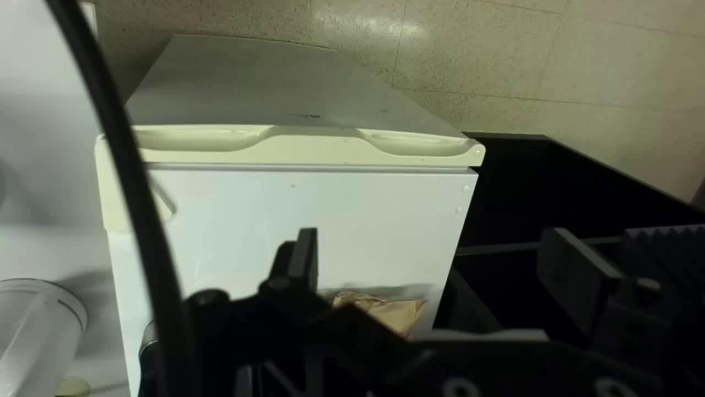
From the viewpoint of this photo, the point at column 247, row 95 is 56.6 centimetres away.
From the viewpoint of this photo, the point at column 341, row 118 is 53.2 centimetres away.
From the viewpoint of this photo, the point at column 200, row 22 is 100.6 centimetres away.
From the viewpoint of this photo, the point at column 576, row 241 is 14.3 centimetres away.
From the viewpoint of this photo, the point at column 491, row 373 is 8.5 centimetres away.
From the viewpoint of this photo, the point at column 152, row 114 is 45.1 centimetres away.
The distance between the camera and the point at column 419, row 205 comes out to 53.5 centimetres.
